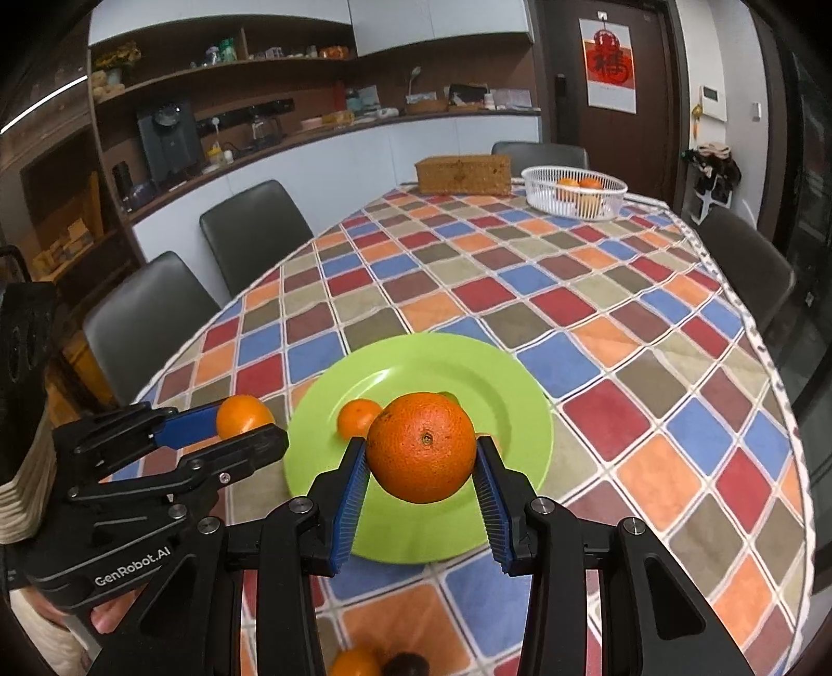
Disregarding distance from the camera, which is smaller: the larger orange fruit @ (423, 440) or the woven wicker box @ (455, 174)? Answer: The larger orange fruit
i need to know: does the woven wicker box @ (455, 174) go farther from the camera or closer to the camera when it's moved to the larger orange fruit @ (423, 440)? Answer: Closer
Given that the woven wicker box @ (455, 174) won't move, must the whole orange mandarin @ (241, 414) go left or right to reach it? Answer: Right
